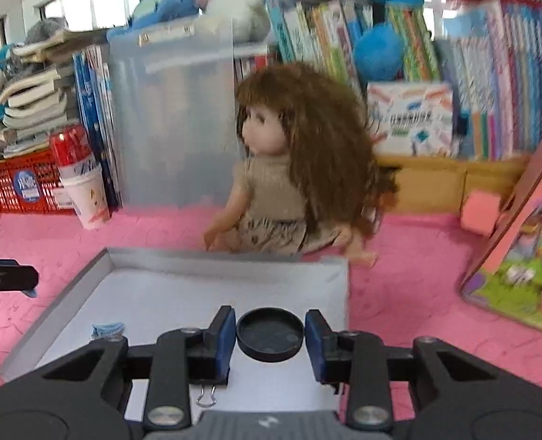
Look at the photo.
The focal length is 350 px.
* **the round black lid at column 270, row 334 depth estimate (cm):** 15.0
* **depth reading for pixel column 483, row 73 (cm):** 37.7
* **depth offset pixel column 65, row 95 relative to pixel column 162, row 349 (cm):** 42.1
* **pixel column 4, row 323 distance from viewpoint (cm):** 34.2
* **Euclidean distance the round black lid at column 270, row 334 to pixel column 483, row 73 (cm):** 44.2
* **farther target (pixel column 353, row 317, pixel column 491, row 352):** pixel column 353, row 317
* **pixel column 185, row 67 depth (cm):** 48.7
